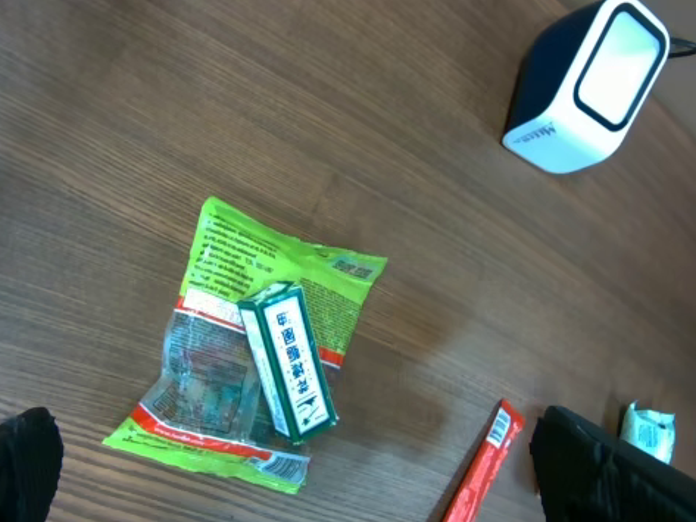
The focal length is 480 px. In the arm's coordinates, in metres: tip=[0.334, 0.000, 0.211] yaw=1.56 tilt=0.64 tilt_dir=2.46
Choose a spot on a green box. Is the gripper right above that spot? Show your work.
Green box: pixel (274, 312)
Going straight down, the gripper lands at: (148, 327)
Error right in the image ~ 0.067 m
Error up in the image ~ 0.011 m
Image right, in the arm's axes = (cos(yaw), sin(yaw)) = (cos(1.56), sin(1.56)) = (0.011, 1.000)
Image up, in the arm's axes = (-sin(yaw), cos(yaw)) = (-1.000, 0.011)
Move = error right * image right + error up * image up = 0.067 * (0.011, 1.000) + 0.011 * (-1.000, 0.011) = (-0.010, 0.067) m
Target = tip + move = (0.334, 0.000) + (-0.010, 0.067) = (0.324, 0.067) m
Length of the move = sqrt((-0.010)**2 + 0.067**2) = 0.068 m
Lined up (within 0.02 m)? 0.068 >= 0.02, so no
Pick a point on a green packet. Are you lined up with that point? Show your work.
Green packet: pixel (199, 425)
Going straight down, the gripper lands at: (148, 327)
Error right in the image ~ 0.027 m
Error up in the image ~ -0.056 m
Image right, in the arm's axes = (cos(yaw), sin(yaw)) = (cos(1.56), sin(1.56)) = (0.011, 1.000)
Image up, in the arm's axes = (-sin(yaw), cos(yaw)) = (-1.000, 0.011)
Move = error right * image right + error up * image up = 0.027 * (0.011, 1.000) + (-0.056) * (-1.000, 0.011) = (0.056, 0.026) m
Target = tip + move = (0.334, 0.000) + (0.056, 0.026) = (0.390, 0.026) m
Length of the move = sqrt(0.056**2 + 0.026**2) = 0.062 m
Lined up (within 0.02 m)? 0.062 >= 0.02, so no
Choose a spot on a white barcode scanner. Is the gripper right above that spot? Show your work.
White barcode scanner: pixel (595, 59)
Going straight down, the gripper lands at: (148, 327)
Error right in the image ~ 0.325 m
Error up in the image ~ 0.206 m
Image right, in the arm's axes = (cos(yaw), sin(yaw)) = (cos(1.56), sin(1.56)) = (0.011, 1.000)
Image up, in the arm's axes = (-sin(yaw), cos(yaw)) = (-1.000, 0.011)
Move = error right * image right + error up * image up = 0.325 * (0.011, 1.000) + 0.206 * (-1.000, 0.011) = (-0.202, 0.327) m
Target = tip + move = (0.334, 0.000) + (-0.202, 0.327) = (0.132, 0.327) m
Length of the move = sqrt((-0.202)**2 + 0.327**2) = 0.384 m
Lined up (within 0.02 m)? 0.384 >= 0.02, so no
